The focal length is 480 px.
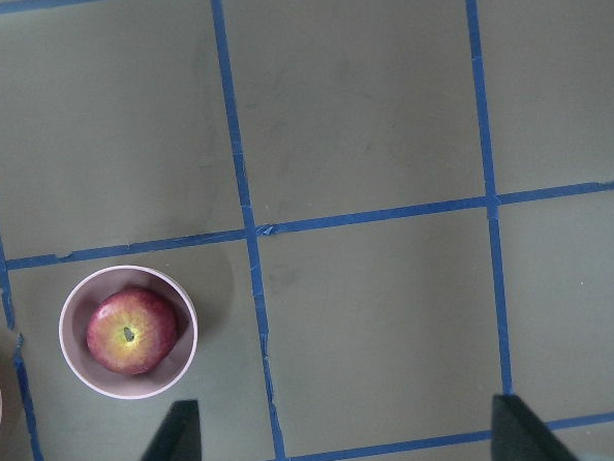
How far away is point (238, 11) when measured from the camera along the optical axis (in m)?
0.44

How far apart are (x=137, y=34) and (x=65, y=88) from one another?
84 mm

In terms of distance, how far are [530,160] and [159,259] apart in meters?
0.37

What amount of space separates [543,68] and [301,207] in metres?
0.26

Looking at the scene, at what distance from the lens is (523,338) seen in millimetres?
477

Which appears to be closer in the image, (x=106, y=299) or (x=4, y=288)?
(x=106, y=299)

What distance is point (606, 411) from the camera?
48.6cm

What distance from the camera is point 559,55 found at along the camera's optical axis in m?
0.45

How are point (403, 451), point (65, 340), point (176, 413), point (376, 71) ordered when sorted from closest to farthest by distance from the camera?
point (176, 413), point (65, 340), point (376, 71), point (403, 451)

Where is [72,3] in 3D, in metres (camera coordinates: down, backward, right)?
(-0.208, -0.441, -0.215)

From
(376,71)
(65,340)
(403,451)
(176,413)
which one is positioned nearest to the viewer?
(176,413)

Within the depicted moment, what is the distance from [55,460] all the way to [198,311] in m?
0.21

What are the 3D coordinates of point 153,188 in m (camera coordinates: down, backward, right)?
(-0.040, -0.457, -0.146)

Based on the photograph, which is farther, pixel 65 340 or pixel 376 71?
pixel 376 71

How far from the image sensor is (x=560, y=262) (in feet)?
1.54

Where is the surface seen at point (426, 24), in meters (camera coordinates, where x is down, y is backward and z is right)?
(-0.192, -0.449, 0.111)

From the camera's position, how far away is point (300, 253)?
0.47 m

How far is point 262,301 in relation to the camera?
46.9 centimetres

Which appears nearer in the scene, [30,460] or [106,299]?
[106,299]

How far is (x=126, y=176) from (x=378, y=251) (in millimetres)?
251

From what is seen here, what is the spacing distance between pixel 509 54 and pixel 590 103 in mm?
92

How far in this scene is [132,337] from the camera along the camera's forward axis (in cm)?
40.1

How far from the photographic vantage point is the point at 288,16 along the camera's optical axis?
44.6 cm
